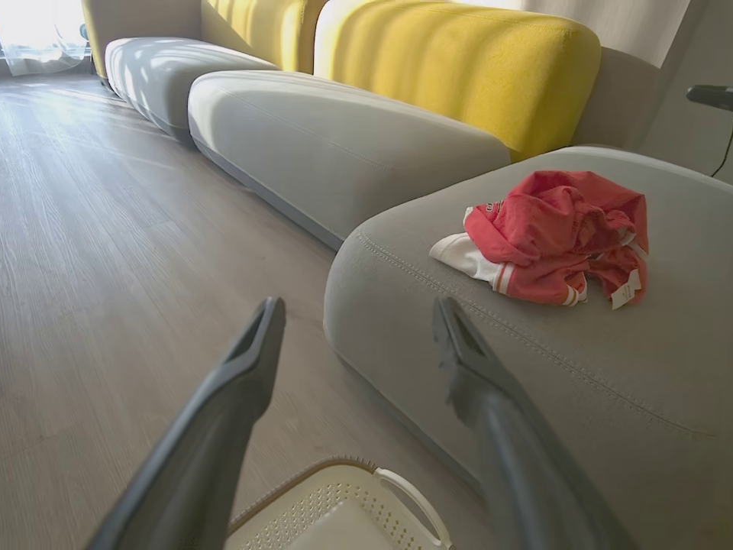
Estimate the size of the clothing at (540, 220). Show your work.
Actual size ≈ 15.4 cm
Opposite edges: (536, 301), (544, 171)
Size in the image = √((544 − 536)² + (301 − 171)²) = 130 px
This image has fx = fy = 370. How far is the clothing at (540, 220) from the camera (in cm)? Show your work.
Depth = focal length × actual size ÷ size in the image = 370 × 15.4 ÷ 130 = 43.8 cm
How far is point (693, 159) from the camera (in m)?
1.20
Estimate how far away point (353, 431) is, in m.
0.65
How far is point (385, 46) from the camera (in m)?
1.38
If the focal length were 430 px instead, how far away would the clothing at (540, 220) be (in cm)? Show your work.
Depth = focal length × actual size ÷ size in the image = 430 × 15.4 ÷ 130 = 50.9 cm
